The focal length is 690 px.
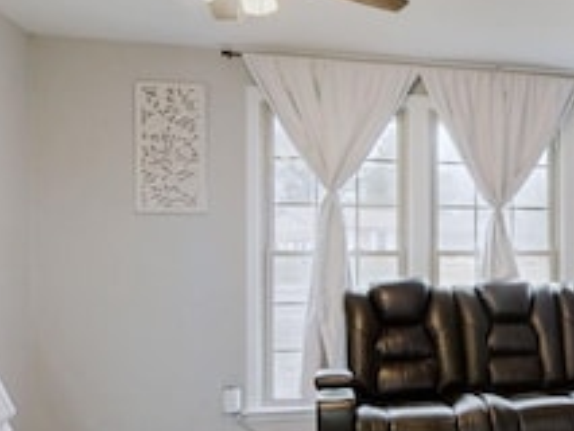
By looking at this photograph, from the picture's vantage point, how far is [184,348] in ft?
14.3

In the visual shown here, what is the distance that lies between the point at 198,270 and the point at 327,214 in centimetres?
82

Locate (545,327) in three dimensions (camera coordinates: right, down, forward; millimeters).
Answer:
(1442, 626, 3627)

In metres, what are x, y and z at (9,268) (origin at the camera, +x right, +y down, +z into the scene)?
(-1.35, 0.29, 4.22)

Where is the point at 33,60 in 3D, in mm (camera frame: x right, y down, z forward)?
(-1298, -848, 4499)

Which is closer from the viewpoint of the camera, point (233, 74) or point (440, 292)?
point (440, 292)

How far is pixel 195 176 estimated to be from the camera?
4.40 m

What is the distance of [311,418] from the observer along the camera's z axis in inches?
170

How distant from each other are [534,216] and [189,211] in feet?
7.05

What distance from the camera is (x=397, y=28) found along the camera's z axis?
3.76m

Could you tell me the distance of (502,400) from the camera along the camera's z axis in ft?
10.6

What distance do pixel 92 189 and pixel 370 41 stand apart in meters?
1.79

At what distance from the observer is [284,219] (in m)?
4.47

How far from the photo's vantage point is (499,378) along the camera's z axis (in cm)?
354

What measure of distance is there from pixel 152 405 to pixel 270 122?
5.92 feet

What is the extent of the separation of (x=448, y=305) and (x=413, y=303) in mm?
195

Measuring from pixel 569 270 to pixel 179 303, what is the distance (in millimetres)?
2442

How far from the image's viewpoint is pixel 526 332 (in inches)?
143

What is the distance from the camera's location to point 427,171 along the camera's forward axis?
4.36 m
